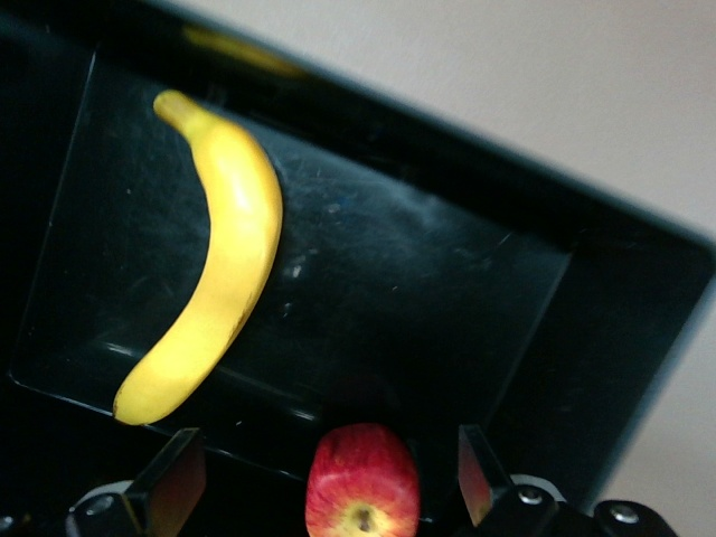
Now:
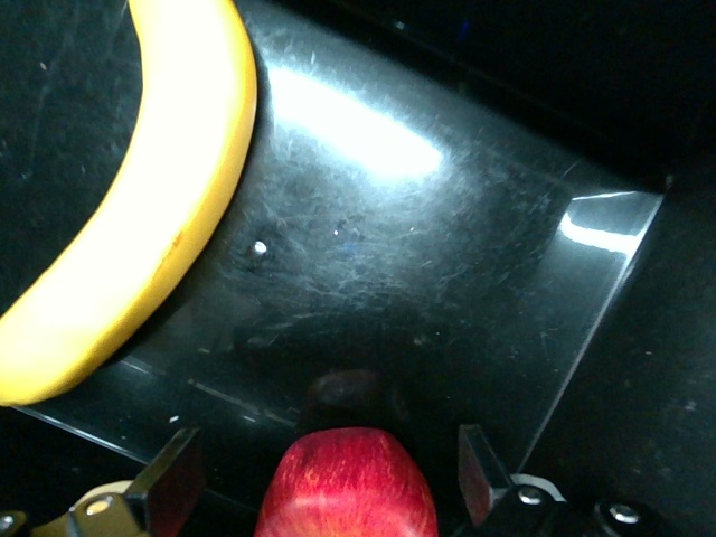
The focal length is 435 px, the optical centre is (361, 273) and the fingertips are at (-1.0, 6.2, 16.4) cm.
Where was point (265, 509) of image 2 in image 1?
[312, 481]
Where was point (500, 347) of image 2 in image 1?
[460, 362]
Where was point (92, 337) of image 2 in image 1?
[188, 382]
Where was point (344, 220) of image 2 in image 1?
[347, 285]
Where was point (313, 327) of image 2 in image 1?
[330, 357]
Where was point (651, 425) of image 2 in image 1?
[549, 419]
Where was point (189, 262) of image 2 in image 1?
[244, 323]
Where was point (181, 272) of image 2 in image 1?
[239, 330]
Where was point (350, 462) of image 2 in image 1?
[361, 449]
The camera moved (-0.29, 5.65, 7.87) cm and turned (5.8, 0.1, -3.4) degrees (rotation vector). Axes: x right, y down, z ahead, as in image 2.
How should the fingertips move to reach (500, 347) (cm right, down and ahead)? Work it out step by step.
Match in image 1: (460, 362)
Lens distortion: small
Without the rotation = (460, 362) rotated by (-5.8, -0.1, 3.4) degrees = (455, 415)
Shift in y = 415 - 347 = 68 px
Pixels from centre = 415 - 273 = 142 px
Depth = (focal length · move down - pixels from centre · move ahead) / shift = (435 · 5.65 - 142 · 7.87) / 68 = (2457.75 - 1117.54) / 68 = 1340.21 / 68 = 19.7 cm
Right of the camera = (x - centre x) · depth / focal length = (500 - 361) · 19.7 / 435 = 6.3 cm
Down from the camera = (y - centre y) · depth / focal length = (347 - 273) · 19.7 / 435 = 3.4 cm
Offset = (right, down, depth) - fingertips = (6.3, 3.4, 19.7) - (-1.0, 6.2, 16.4) = (7.3, -2.8, 3.3) cm
If I closed now, would that point be between the fingertips? no
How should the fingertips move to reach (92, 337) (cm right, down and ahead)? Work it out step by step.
Match in image 1: (188, 382)
Lens distortion: small
Without the rotation = (188, 382) rotated by (-5.8, -0.1, 3.4) degrees = (174, 419)
Shift in x = 174 - 92 = 82 px
Pixels from centre = 174 - 361 = -187 px
Depth = (focal length · move right - pixels from centre · move ahead) / shift = (435 · (-0.29) - (-187) · 7.87) / 82 = (-126.15 - (-1471.69)) / 82 = 1345.54 / 82 = 16.4 cm
Right of the camera = (x - centre x) · depth / focal length = (92 - 361) · 16.4 / 435 = -10.1 cm
Down from the camera = (y - centre y) · depth / focal length = (337 - 273) · 16.4 / 435 = 2.4 cm
Offset = (right, down, depth) - fingertips = (-10.1, 2.4, 16.4) - (-1.0, 6.2, 16.4) = (-9.1, -3.8, 0.0) cm
If I closed now, would that point be between the fingertips? no
